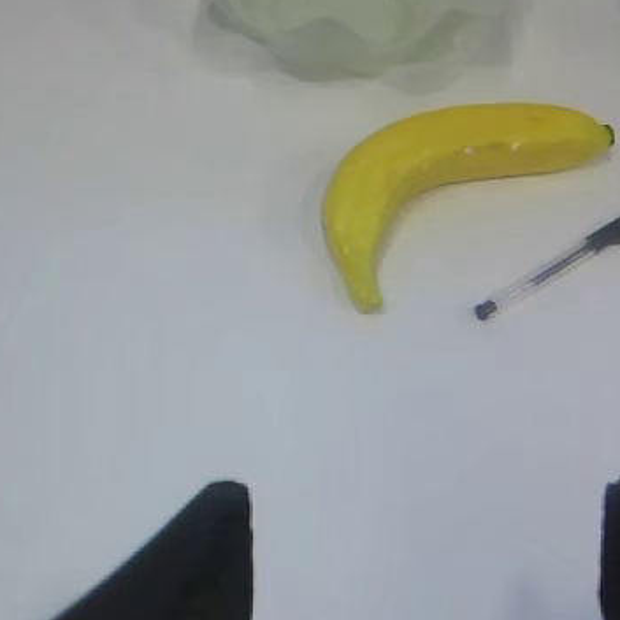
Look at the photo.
how much to nudge the hand left or right for the banana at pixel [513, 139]
[A] left by 5.2 cm
[B] right by 5.2 cm
=> B
Teleop check — nudging the hand 70 cm forward, would it still be short of the banana?
[A] Yes
[B] No
=> B
